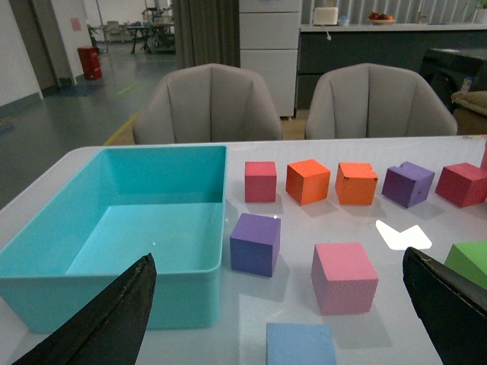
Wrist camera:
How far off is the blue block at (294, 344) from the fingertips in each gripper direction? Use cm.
right by 3.8; down by 19.2; forward by 8.9

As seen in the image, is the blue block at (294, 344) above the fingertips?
no

